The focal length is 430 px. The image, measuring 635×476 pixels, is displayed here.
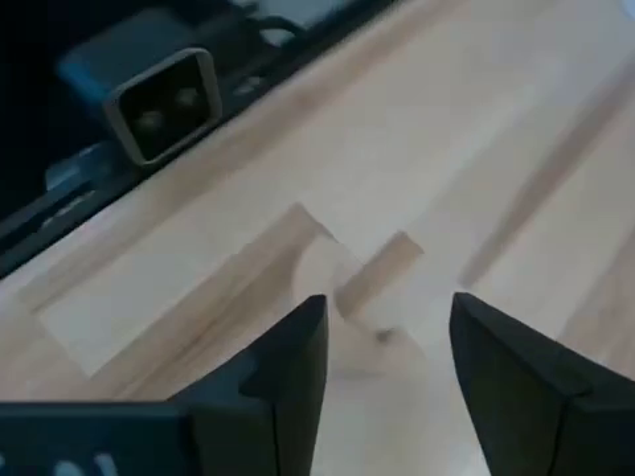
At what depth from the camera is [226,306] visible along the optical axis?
0.18 metres

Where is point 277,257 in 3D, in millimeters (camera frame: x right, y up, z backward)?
(-17, -8, -187)

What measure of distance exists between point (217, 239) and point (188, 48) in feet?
0.25

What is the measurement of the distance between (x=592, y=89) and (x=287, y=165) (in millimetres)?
185

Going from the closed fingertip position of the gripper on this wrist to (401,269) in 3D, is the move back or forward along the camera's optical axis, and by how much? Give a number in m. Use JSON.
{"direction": "forward", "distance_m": 0.081}

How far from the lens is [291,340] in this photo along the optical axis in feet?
0.26

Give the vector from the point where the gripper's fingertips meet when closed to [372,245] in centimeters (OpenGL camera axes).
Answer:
(0.6, 1.6, -8.5)

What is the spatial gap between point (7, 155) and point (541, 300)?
9.65 inches

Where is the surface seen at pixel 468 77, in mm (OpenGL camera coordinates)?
(85, 90, -235)

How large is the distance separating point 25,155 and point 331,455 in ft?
0.59

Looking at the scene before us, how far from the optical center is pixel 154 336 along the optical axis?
17.2cm

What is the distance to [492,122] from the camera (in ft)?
0.74

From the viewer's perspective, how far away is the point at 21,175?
0.632 ft

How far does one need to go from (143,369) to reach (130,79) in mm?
105

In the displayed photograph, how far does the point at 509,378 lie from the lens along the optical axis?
0.232ft

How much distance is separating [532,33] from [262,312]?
0.756 ft

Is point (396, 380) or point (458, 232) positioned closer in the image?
point (396, 380)

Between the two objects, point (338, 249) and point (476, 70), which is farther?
point (476, 70)

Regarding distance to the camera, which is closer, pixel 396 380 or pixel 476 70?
pixel 396 380

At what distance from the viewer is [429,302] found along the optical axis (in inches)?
7.25

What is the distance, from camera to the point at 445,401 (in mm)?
169

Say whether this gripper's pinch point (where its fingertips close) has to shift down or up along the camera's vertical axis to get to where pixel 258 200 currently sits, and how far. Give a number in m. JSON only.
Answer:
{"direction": "up", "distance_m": 0.036}

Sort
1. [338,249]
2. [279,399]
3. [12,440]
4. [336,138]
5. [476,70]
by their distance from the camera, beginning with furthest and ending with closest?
[476,70]
[336,138]
[338,249]
[279,399]
[12,440]

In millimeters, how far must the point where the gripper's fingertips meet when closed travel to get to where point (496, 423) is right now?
38

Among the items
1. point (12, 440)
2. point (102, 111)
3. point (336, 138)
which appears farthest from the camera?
point (336, 138)

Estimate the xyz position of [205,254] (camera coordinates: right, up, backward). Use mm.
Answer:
(-47, -7, -186)

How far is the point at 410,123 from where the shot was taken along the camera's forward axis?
0.22 m
